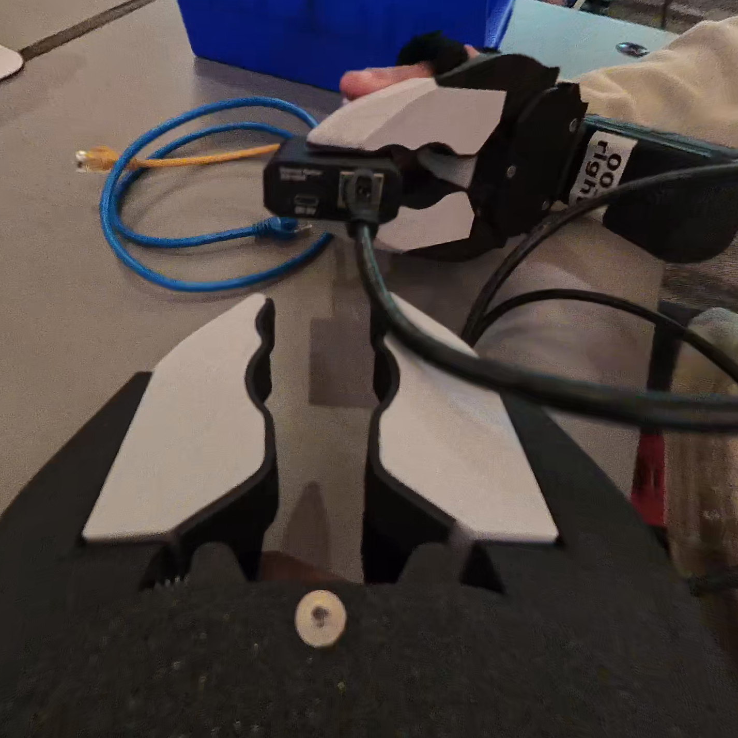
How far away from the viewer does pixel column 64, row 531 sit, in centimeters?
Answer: around 6.0 centimeters
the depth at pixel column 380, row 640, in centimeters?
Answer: around 5.1 centimeters
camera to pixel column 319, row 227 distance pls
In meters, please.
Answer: around 0.285 meters
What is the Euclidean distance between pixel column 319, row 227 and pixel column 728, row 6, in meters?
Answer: around 3.429 meters
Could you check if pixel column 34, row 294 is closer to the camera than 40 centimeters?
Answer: yes
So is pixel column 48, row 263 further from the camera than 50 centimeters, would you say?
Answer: no
